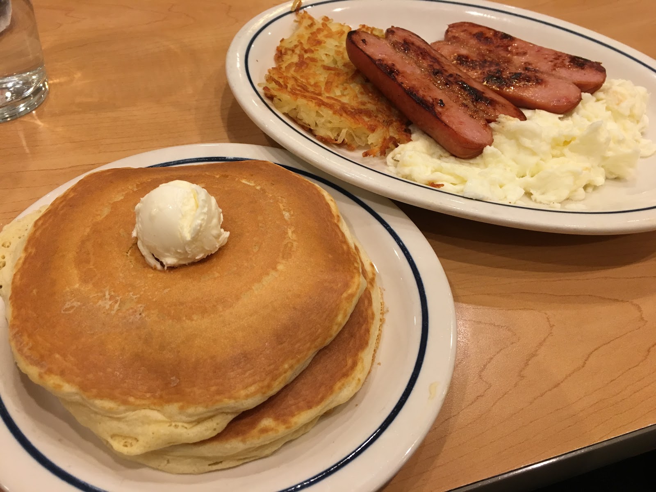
For the shredded potato hash brown @ (332, 90) versus the golden brown pancake @ (180, 313), closer to the camera is the golden brown pancake.
The Euclidean distance from the golden brown pancake @ (180, 313) to the point at (370, 420) measures 3.3 in.
The actual distance between the shredded potato hash brown @ (332, 90) and the butter scoop @ (178, 224) is close to 6.3 in.
Between the point at (15, 174) and the butter scoop @ (178, 224), the nearer to the camera turns out to be the butter scoop @ (178, 224).
Between the point at (370, 420) and the point at (633, 329), the lens is nearest to the point at (370, 420).
Looking through the camera, the point at (566, 189) is about 12.9 in away.
The distance separating the point at (633, 329) and the point at (15, 174) is roughly 12.7 in.
